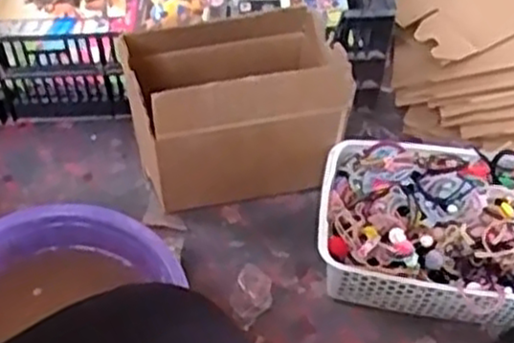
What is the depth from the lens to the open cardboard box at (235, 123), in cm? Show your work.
Edges: (132, 123), (355, 86)
Real size parallel to the image plane: about 27.9 cm
Size in pixels = sqrt((355 - 132)^2 + (123 - 86)^2) = 226 px
Focal length: about 740 px
Depth = focal length * real size / size in pixels = 740 * 27.9 / 226 = 91.4 cm
